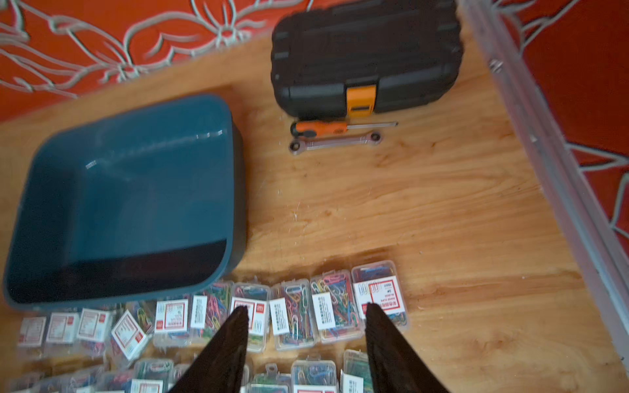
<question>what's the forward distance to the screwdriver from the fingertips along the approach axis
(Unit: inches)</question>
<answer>10.5</answer>
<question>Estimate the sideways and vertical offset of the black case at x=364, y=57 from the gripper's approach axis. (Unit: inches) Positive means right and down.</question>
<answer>+2.7, -4.2</answer>
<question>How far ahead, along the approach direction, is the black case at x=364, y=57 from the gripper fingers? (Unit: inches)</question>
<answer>10.3</answer>
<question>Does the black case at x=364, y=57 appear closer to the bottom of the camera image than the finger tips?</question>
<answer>no</answer>
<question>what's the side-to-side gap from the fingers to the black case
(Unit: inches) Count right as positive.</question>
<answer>+2.7</answer>
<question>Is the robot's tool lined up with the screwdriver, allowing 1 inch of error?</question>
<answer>no</answer>
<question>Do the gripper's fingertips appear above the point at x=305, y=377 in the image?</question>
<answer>yes</answer>
